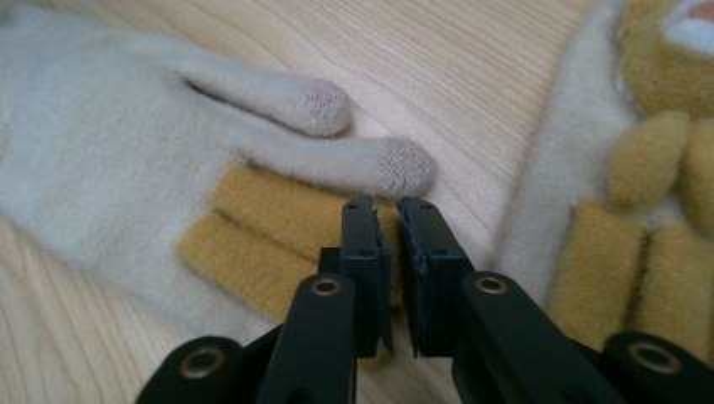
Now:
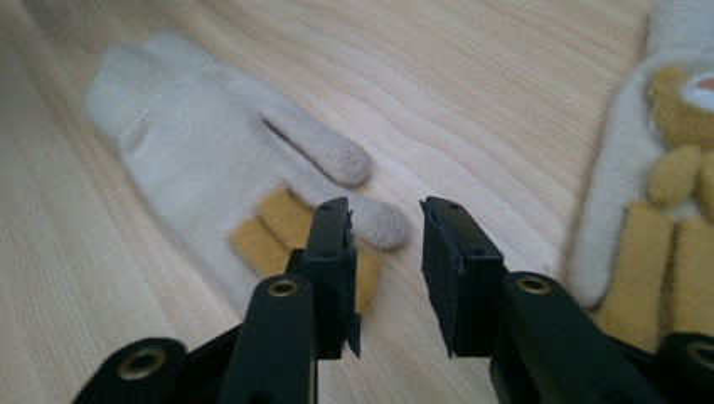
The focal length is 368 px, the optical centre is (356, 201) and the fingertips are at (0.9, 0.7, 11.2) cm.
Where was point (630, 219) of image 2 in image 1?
[577, 229]
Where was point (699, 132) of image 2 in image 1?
[688, 89]
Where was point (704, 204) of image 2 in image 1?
[691, 204]
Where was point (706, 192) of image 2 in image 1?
[694, 185]
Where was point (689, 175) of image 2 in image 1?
[669, 159]
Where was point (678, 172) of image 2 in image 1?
[652, 154]
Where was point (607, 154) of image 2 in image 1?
[551, 127]
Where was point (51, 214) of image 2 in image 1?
out of view
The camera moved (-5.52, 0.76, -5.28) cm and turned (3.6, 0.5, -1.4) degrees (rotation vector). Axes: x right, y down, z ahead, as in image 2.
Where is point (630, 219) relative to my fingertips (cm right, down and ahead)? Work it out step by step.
Same point in image 1: (577, 229)
Lens distortion: small
Corrected for the turn = (577, 229) rotated by (-3.6, -0.5, 1.4) degrees = (573, 258)
Parallax in x = 573 - 630 = -57 px
Pixels from centre = 573 - 356 = 217 px
Depth = (focal length * move right - pixels from centre * move ahead) / parallax = (368 * (-5.52) - 217 * (-5.28)) / (-57) = (-2031.36 - (-1145.76)) / (-57) = -885.6 / (-57) = 15.5 cm
Right of the camera = (x - centre x) * depth / focal length = (630 - 356) * 15.5 / 368 = 11.5 cm
Down from the camera = (y - centre y) * depth / focal length = (219 - 201) * 15.5 / 368 = 0.8 cm
From the fingertips = (right, down, depth) - fingertips = (11.5, 0.8, 15.5) - (0.9, 0.7, 11.2) = (10.6, 0.1, 4.3) cm
Between the fingers? no
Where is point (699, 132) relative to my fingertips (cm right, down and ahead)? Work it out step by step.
Same point in image 1: (688, 89)
Lens distortion: small
Corrected for the turn = (688, 89) rotated by (-3.6, -0.5, 1.4) degrees = (679, 122)
Parallax in x = 679 - 699 = -20 px
Pixels from centre = 679 - 356 = 323 px
Depth = (focal length * move right - pixels from centre * move ahead) / parallax = (368 * (-5.52) - 323 * (-5.28)) / (-20) = (-2031.36 - (-1705.44)) / (-20) = -325.92 / (-20) = 16.3 cm
Right of the camera ~ 15.4 cm
Down from the camera ~ -3.2 cm
From the fingertips = (right, down, depth) - fingertips = (15.4, -3.2, 16.3) - (0.9, 0.7, 11.2) = (14.5, -3.9, 5.1) cm
Between the fingers? no
